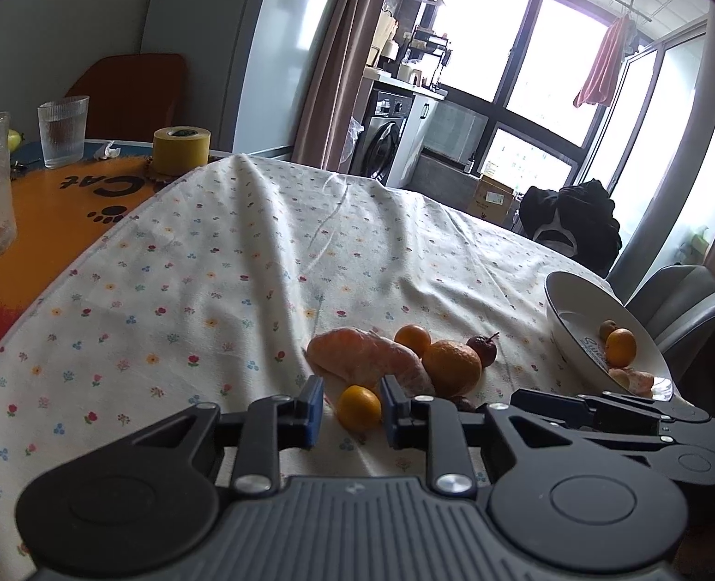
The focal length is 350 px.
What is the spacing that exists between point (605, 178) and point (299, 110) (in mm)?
1799

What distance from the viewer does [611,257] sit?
1.013 metres

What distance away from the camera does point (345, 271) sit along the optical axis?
11.70 inches

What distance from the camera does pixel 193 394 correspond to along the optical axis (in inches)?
6.50

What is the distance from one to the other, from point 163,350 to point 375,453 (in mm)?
135

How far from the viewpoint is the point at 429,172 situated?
2.683 metres

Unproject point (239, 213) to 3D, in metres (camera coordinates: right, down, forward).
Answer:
(-0.119, -0.079, 0.329)

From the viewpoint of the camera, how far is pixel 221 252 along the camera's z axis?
27.1 centimetres

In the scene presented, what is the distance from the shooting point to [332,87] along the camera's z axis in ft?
3.386

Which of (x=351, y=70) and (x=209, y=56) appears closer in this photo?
(x=209, y=56)

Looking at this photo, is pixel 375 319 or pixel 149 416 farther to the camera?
pixel 375 319

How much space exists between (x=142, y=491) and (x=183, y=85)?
3.556 feet

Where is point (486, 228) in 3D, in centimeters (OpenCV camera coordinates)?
(20.2, -9.8, 50.8)

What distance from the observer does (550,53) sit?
72.76 inches

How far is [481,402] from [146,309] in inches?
9.33

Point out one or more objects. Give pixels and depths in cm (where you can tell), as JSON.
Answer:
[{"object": "flowered tablecloth", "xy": [246, 252], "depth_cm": 28.0}, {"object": "orange mat", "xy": [57, 210]}, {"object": "smaller orange", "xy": [412, 339], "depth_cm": 22.5}, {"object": "small kumquat", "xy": [359, 408], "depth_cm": 17.1}, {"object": "large orange", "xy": [452, 367], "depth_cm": 20.0}, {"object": "yellow tape roll", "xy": [182, 150], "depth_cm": 36.2}]

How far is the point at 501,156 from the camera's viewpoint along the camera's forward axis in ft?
8.158

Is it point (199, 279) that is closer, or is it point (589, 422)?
point (589, 422)
